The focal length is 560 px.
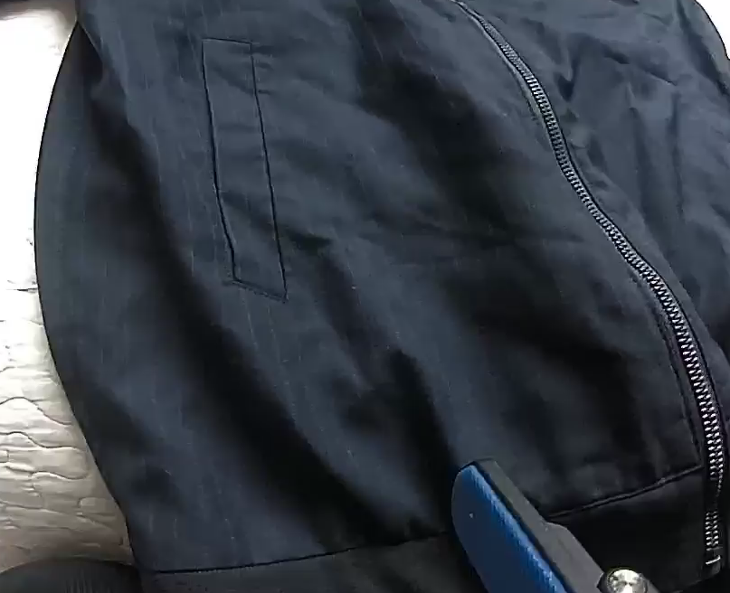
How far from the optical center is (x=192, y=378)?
0.624 feet

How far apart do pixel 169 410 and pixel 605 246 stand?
17.3cm

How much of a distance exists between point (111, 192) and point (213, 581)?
0.524 feet

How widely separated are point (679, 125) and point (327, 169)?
205 mm

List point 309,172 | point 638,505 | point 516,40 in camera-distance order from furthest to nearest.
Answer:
point 516,40 → point 309,172 → point 638,505

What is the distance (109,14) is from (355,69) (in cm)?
13.2

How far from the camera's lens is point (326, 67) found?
24.5cm

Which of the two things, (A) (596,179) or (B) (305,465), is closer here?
(B) (305,465)

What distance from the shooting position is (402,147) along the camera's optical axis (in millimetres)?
228

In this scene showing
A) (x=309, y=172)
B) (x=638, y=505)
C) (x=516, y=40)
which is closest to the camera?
(x=638, y=505)

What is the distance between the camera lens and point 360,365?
0.630 ft

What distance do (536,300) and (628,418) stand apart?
55 mm

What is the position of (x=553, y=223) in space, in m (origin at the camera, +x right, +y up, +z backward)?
(0.073, 0.027, -0.205)

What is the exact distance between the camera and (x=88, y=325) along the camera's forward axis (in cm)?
19.2

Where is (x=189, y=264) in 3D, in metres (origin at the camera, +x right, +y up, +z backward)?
(-0.063, 0.012, -0.193)

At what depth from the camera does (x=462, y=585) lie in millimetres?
183

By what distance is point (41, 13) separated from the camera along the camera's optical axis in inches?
11.29

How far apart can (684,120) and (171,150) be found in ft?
0.894

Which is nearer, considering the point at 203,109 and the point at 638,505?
the point at 638,505

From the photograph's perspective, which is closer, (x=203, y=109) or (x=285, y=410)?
(x=285, y=410)

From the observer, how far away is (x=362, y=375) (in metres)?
0.191

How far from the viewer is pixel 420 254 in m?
0.210

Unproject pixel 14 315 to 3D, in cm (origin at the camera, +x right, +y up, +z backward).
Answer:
(-14.4, -0.7, -19.8)
